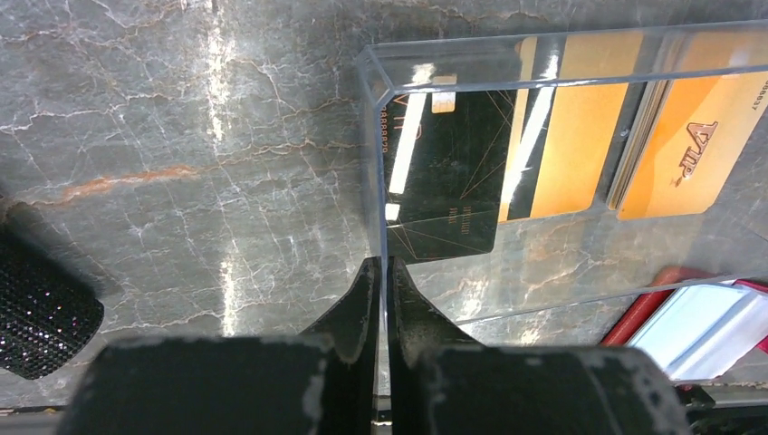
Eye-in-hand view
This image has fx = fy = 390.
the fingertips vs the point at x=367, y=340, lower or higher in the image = Higher
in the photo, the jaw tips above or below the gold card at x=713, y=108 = Below
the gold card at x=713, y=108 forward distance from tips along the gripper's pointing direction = 6.4 cm
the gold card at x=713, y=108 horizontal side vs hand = Right
